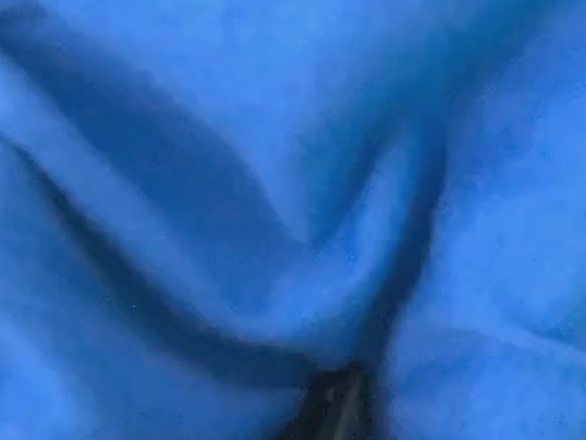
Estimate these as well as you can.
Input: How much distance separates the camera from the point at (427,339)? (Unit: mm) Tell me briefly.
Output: From the lens, the point at (427,339) is about 86 millimetres away.
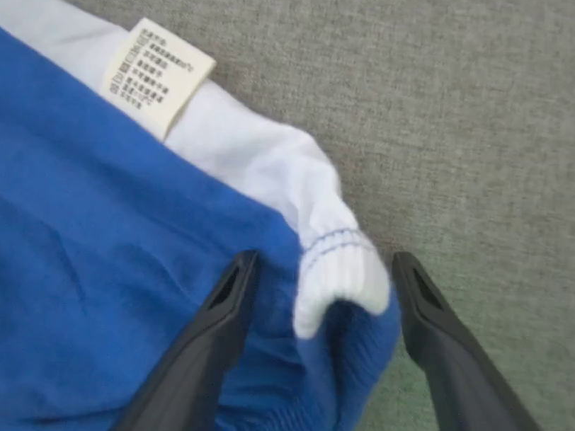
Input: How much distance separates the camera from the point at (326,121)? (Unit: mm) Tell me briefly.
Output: From the lens, the point at (326,121) is about 106 millimetres away.
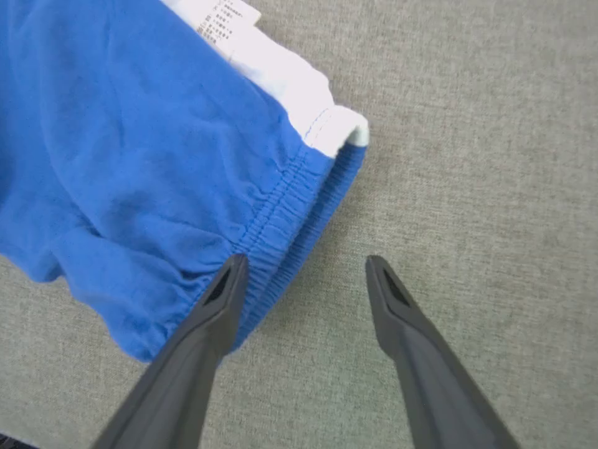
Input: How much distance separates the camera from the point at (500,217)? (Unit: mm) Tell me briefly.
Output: From the lens, the point at (500,217) is about 134 millimetres away.
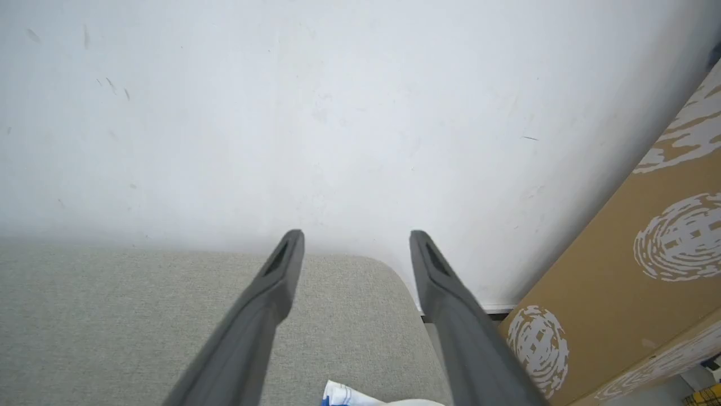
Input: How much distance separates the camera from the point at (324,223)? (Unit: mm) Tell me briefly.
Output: From the lens, the point at (324,223) is about 538 millimetres away.
